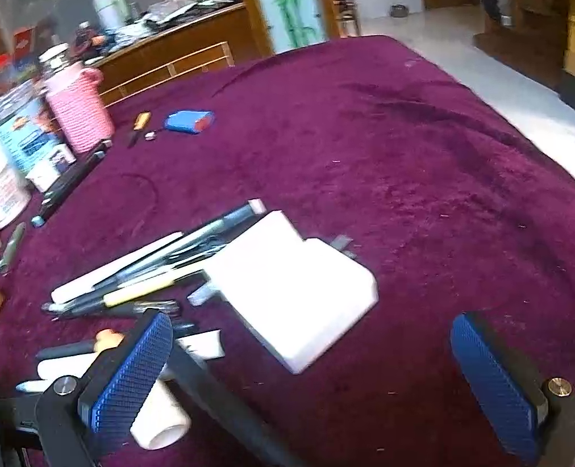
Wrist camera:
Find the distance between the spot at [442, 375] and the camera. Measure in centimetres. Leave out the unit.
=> 13.8
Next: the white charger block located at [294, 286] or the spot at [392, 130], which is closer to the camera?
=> white charger block located at [294, 286]
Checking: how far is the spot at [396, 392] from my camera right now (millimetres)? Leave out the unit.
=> 140
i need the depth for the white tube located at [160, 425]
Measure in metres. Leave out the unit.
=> 0.134
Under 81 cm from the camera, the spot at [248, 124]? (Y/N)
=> Y
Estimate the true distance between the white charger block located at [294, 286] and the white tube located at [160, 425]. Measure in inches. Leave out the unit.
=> 3.7
